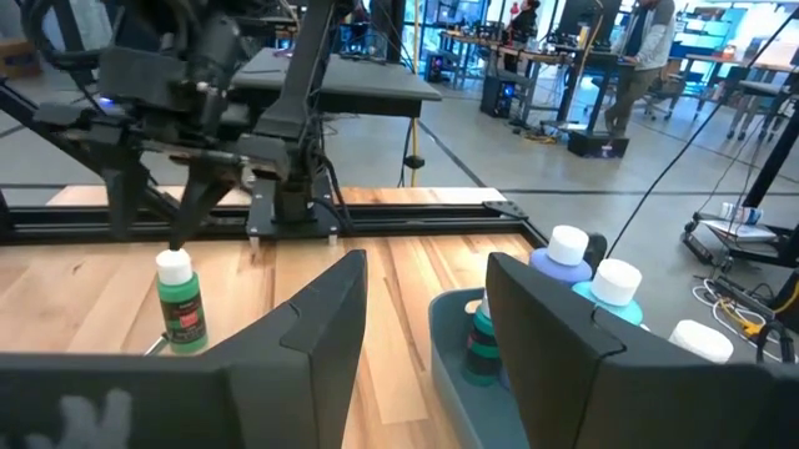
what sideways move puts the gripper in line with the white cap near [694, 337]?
Right: 6.6 in.
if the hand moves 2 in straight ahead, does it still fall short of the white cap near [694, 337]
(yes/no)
Yes.
